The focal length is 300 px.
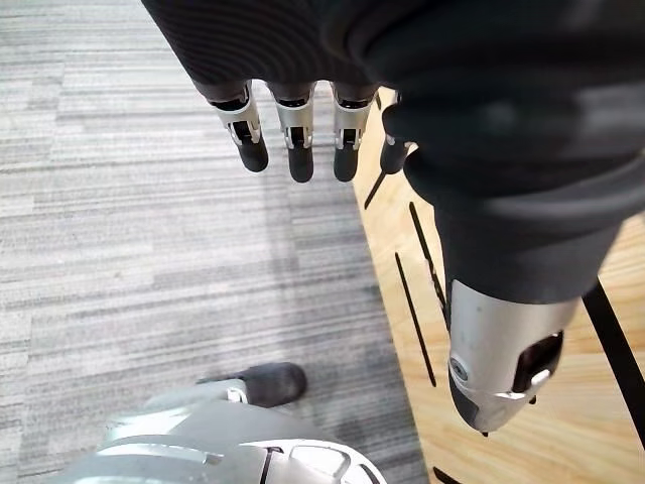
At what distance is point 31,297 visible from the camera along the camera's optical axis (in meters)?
0.521

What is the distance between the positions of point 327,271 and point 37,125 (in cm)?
68.7

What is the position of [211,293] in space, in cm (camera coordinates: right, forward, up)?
(-22.7, 57.3, -7.9)

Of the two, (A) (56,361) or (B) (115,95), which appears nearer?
(A) (56,361)

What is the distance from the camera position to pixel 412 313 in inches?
16.84

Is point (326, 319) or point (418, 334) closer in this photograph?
point (418, 334)

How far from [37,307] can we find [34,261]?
0.086 m

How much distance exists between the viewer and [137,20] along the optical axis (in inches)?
30.79

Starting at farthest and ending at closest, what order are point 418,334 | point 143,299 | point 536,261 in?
1. point 143,299
2. point 418,334
3. point 536,261

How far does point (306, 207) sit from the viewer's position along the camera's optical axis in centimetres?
66.8

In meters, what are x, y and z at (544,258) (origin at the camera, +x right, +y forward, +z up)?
(0.045, 0.065, -0.002)

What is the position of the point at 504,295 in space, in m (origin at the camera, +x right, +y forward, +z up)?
(0.042, 0.074, -0.011)

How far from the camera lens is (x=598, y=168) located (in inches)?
2.16

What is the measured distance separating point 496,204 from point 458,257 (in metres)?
0.020

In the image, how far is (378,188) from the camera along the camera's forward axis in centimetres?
49.1

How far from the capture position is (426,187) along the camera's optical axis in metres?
0.071

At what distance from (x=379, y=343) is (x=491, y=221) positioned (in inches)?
22.10

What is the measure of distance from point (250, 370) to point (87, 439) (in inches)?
10.08

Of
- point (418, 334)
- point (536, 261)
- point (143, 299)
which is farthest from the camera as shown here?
point (143, 299)

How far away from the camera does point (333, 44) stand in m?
0.063

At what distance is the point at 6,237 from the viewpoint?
54.9 cm

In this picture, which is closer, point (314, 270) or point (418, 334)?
point (418, 334)

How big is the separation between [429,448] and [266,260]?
0.415m
